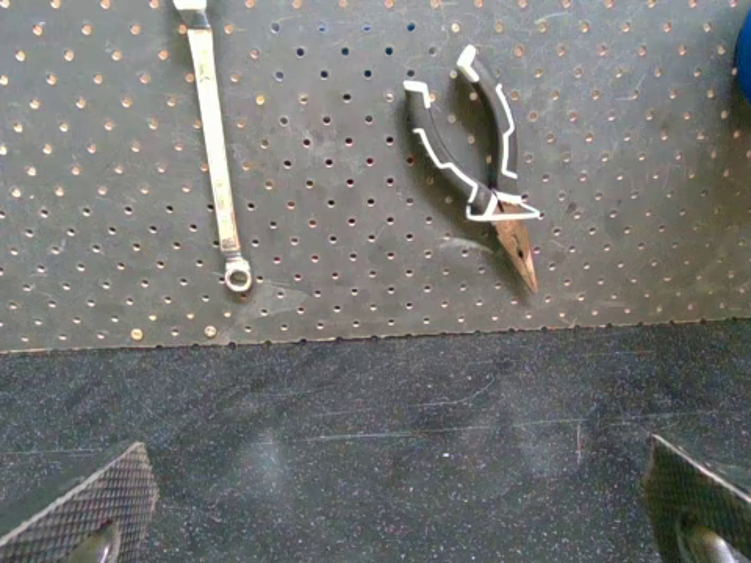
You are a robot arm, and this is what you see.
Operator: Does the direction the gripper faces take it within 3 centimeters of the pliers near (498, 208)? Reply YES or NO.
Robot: NO
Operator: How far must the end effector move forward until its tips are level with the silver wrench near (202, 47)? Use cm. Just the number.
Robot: 23.8
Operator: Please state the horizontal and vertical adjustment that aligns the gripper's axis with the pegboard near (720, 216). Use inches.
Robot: right by 8.7; down by 1.7
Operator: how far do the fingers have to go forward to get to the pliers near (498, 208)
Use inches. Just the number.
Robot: 9.9
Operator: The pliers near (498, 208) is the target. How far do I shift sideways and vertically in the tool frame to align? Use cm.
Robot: right by 5.7; down by 3.0
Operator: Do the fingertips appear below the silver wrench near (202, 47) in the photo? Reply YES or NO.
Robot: YES
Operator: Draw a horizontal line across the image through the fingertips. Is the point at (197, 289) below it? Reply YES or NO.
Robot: NO
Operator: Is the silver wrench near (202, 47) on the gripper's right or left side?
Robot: left
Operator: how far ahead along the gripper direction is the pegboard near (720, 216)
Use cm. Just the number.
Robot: 28.6
